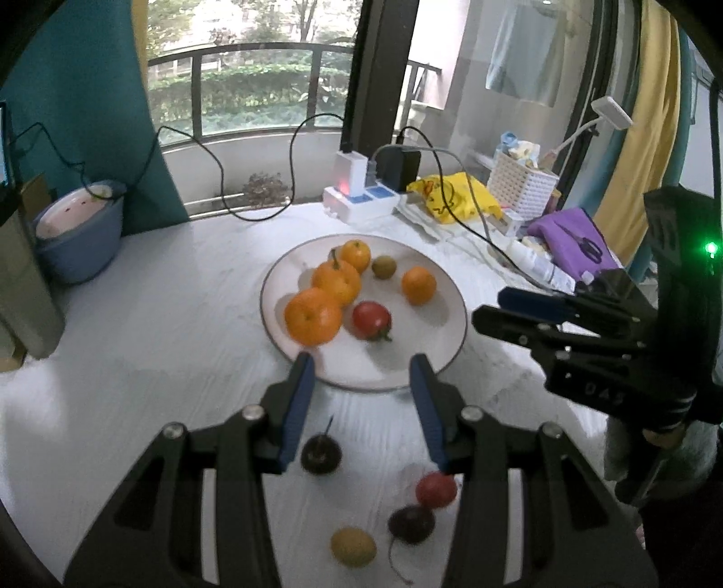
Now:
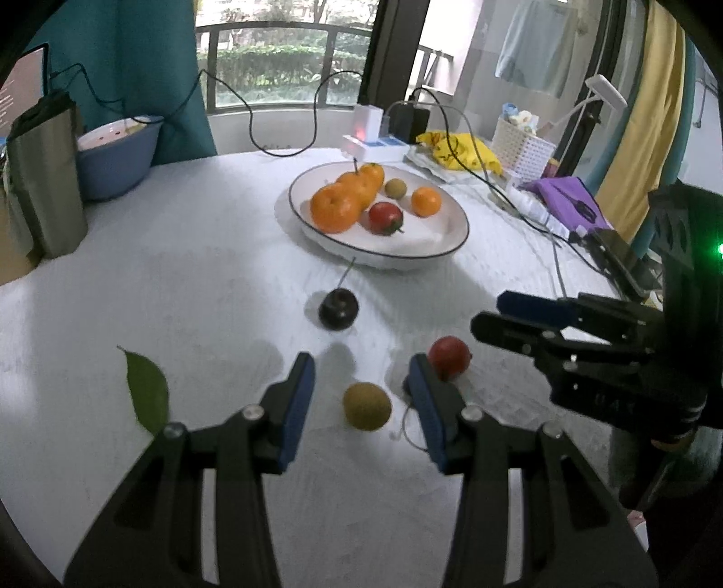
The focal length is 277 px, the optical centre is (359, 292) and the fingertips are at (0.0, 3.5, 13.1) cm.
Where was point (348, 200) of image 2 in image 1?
[326, 312]
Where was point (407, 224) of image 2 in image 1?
[397, 324]
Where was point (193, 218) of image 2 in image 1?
[165, 320]
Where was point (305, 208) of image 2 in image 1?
[280, 315]
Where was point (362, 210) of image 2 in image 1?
[345, 309]
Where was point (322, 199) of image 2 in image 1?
[297, 316]
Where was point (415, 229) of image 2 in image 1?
[407, 327]
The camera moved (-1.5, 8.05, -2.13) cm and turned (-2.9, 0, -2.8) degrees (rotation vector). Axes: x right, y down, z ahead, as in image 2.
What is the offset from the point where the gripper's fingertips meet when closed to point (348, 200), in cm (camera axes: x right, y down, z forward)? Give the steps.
Match in image 1: (326, 312)
Lens distortion: small
Corrected for the turn = (326, 312) rotated by (2.9, 0, 2.8) degrees = (325, 296)
Disparity in y = 296 - 200 = 96 px
Pixels from centre = 296 - 292 = 4 px
Depth = (focal length × move down - pixels from centre × move ahead) / disparity = (277 × 8.05 - 4 × (-2.13)) / 96 = (2229.85 - (-8.52)) / 96 = 2238.37 / 96 = 23.3 cm
Right of the camera ≈ -1.0 cm
Down from the camera ≈ -8.0 cm
From the fingertips = (right, down, depth) - fingertips = (-1.0, -8.0, 23.3) - (0.0, 3.5, 13.1) = (-1.0, -11.5, 10.2) cm
If I closed now, would that point be between the fingertips? no
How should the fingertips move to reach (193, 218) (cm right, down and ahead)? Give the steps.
Match in image 1: (165, 320)
Lens distortion: too large to triangulate
Depth by eye ≈ 23.3 cm
Right of the camera ≈ -16.5 cm
Down from the camera ≈ -7.3 cm
From the fingertips = (right, down, depth) - fingertips = (-16.5, -7.3, 23.3) - (0.0, 3.5, 13.1) = (-16.5, -10.8, 10.2) cm
If I closed now, would that point be between the fingertips? no
